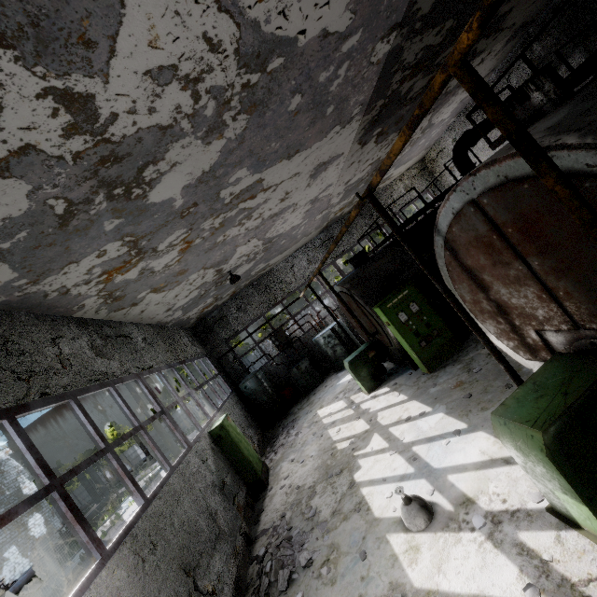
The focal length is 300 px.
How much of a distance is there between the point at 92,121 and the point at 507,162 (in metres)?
4.58

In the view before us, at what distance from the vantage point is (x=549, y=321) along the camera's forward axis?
3738 mm

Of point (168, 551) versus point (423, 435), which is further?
point (423, 435)

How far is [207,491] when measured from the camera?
7160mm

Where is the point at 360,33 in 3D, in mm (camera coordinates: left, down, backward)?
(-1089, -4661, -5242)

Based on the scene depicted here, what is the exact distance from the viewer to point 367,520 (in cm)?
534

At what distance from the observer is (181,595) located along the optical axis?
180 inches

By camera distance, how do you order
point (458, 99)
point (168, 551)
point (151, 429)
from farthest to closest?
point (151, 429) > point (458, 99) > point (168, 551)

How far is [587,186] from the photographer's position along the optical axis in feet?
8.23

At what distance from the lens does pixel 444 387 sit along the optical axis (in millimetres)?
7492

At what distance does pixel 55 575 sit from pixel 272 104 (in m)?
30.5

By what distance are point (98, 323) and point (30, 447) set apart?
4441mm

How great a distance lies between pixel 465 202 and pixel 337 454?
714 cm

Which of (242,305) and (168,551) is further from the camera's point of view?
(242,305)

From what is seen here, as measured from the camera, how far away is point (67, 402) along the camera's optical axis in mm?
5332

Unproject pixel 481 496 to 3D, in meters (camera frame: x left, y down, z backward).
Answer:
(-2.62, 2.83, -4.27)

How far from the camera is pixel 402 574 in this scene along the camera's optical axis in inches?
160

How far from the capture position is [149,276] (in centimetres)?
796

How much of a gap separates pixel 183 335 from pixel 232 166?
34.2 feet

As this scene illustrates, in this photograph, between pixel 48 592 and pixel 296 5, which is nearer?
pixel 296 5

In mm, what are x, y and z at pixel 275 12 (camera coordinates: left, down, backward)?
(294, -3682, -3844)

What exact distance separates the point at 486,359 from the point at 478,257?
440cm

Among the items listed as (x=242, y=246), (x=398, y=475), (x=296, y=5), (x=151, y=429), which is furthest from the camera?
(x=151, y=429)
